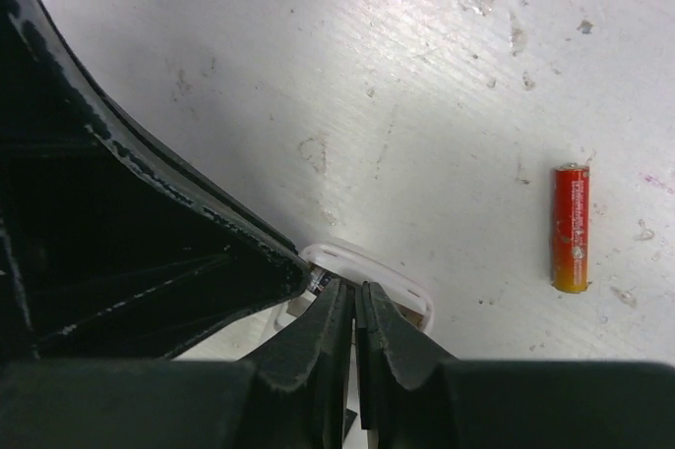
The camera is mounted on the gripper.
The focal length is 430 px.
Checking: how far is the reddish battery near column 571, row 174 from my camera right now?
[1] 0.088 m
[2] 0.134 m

[2] 0.134 m

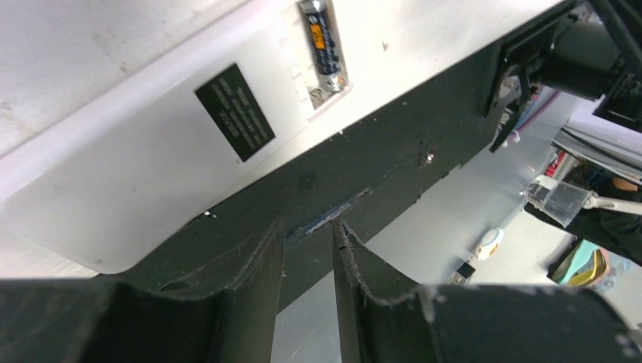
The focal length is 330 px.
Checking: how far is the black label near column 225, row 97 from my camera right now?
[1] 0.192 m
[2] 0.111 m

[2] 0.111 m

